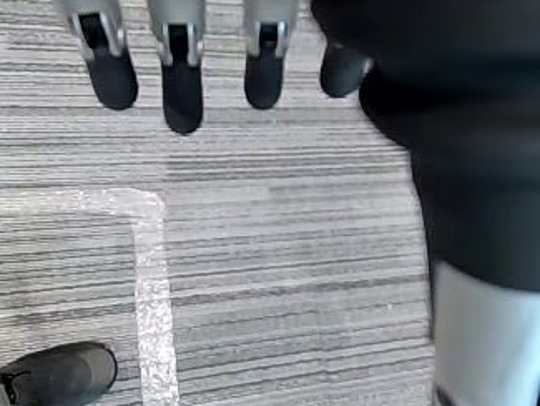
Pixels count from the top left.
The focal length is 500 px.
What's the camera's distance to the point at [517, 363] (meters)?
Approx. 0.062 meters

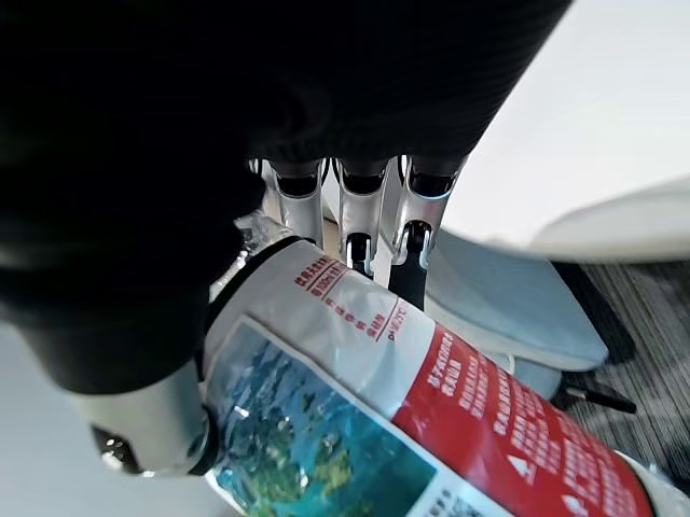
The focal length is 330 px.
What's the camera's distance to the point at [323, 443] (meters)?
Approx. 0.072 meters

